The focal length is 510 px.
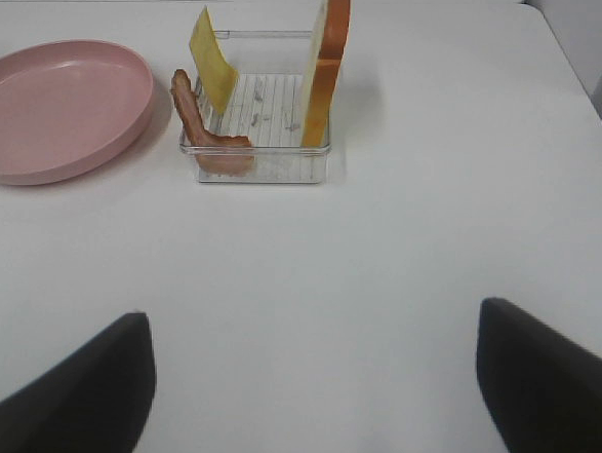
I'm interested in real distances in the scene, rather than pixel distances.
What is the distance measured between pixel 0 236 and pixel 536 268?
0.448 metres

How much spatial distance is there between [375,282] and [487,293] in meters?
0.086

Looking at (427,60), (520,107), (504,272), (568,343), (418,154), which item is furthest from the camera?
(427,60)

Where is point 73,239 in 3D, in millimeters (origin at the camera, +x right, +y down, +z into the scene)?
(-194, 11, 442)

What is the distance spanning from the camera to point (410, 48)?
0.609m

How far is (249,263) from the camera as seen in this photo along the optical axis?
423 mm

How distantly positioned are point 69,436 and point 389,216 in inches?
15.26

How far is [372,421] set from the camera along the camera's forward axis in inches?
13.47

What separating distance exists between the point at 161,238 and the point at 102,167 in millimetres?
112

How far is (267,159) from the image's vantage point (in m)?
0.454

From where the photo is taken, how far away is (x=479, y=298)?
39.7cm

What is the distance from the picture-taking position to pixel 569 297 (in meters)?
0.396

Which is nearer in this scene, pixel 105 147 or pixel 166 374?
pixel 166 374

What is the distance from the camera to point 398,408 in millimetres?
347

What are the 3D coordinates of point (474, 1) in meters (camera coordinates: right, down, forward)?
(0.230, -0.299, 0.673)

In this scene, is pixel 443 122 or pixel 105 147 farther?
pixel 443 122

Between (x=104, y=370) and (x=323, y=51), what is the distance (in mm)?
366

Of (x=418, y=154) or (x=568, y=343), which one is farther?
(x=418, y=154)

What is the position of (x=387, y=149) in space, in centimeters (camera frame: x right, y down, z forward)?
(8.5, -7.6, 50.4)

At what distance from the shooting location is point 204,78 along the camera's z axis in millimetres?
502

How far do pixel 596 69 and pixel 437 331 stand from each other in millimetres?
360

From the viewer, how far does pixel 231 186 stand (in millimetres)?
477

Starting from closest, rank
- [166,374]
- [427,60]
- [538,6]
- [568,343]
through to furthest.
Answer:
[568,343], [166,374], [427,60], [538,6]
